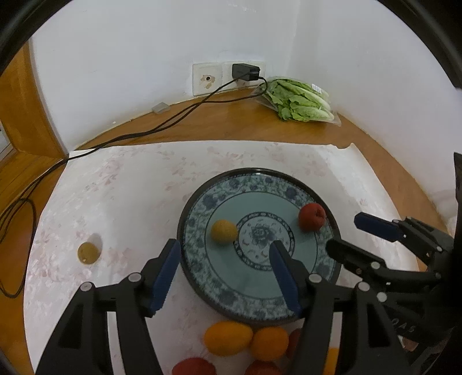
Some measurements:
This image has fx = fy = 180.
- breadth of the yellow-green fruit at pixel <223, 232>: 1 inch
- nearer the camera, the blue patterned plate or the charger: The blue patterned plate
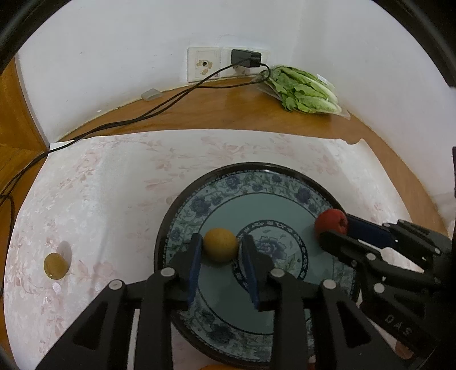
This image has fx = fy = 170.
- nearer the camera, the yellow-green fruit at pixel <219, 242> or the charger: The yellow-green fruit
